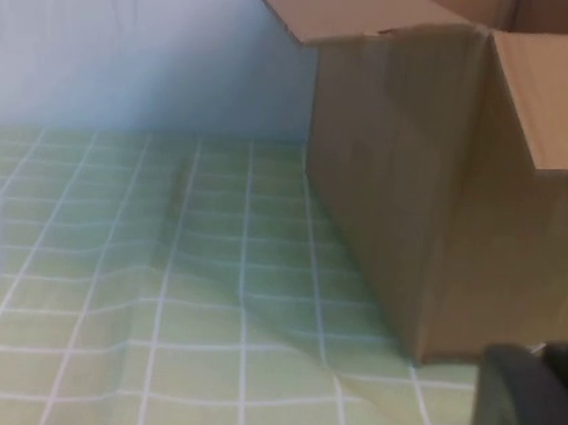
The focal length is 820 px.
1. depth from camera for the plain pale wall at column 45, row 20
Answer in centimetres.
69.0 centimeters
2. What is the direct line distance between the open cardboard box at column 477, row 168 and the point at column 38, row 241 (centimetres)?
29.3 centimeters
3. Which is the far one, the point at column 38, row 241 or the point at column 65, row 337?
the point at column 38, row 241
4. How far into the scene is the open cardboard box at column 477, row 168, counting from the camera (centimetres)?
39.2 centimeters
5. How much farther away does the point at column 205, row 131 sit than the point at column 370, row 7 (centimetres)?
33.7 centimeters
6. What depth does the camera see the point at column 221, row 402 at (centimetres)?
39.3 centimeters
